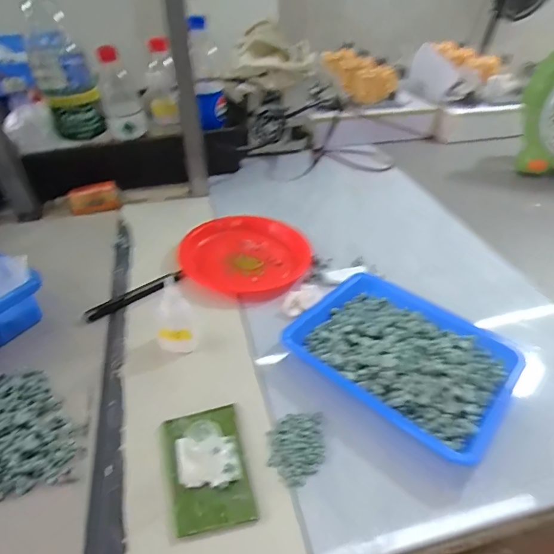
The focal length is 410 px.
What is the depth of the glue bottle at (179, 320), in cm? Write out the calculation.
Opposite edges: (172, 277), (172, 352)
True size ≈ 7.9 cm
Size in the image = 352 − 277 = 75 px
Distance from the camera = focal length × true size / size in the image = 410 × 7.9 / 75 = 43.2 cm
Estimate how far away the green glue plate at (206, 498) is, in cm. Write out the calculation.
Opposite edges: (192, 414), (218, 530)
True size ≈ 10.0 cm
Size in the image = √((218 − 192)² + (530 − 414)²) = 119 px
Distance from the camera = focal length × true size / size in the image = 410 × 10.0 / 119 = 34.5 cm
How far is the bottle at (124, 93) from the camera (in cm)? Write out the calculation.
Opposite edges: (103, 44), (132, 139)
True size ≈ 17.1 cm
Size in the image = √((132 − 103)² + (139 − 44)²) = 99 px
Distance from the camera = focal length × true size / size in the image = 410 × 17.1 / 99 = 70.8 cm
